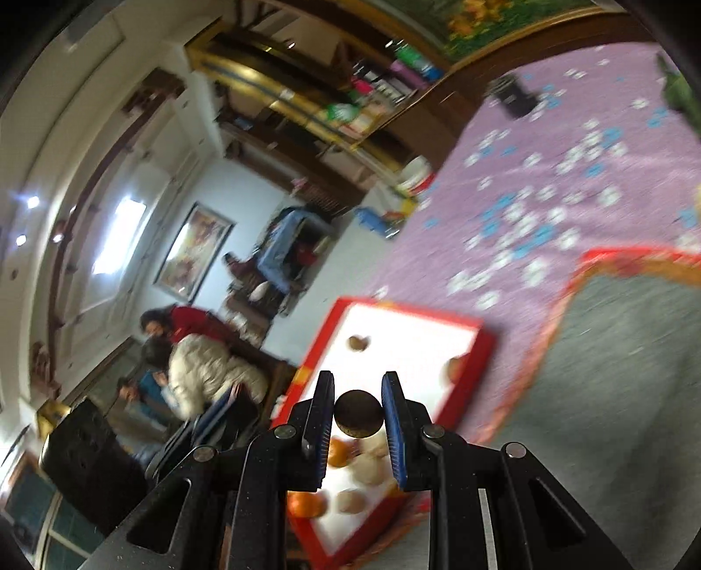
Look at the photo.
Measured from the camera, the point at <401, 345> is 26.5 cm away.
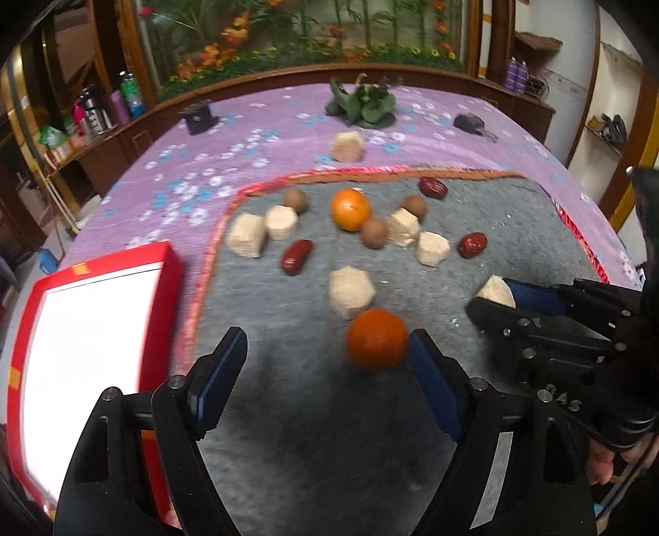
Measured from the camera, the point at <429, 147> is 30.7 cm away.
